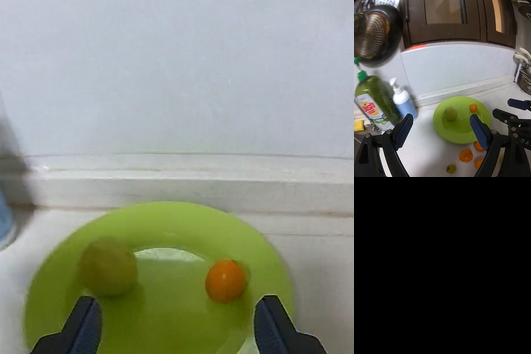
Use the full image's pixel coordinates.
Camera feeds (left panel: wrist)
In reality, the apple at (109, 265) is 47 millimetres wide.
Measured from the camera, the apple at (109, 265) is 272 millimetres away.
